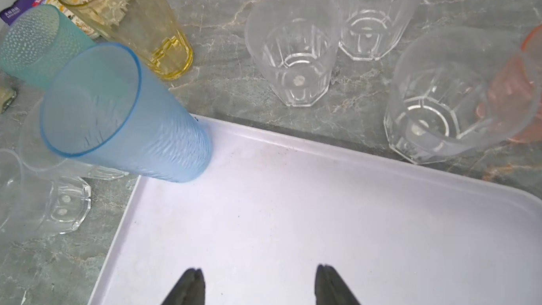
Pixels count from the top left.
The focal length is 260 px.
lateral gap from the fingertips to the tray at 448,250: right: 6.2 in
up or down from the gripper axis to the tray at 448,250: down
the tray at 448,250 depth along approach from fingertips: 3.7 in
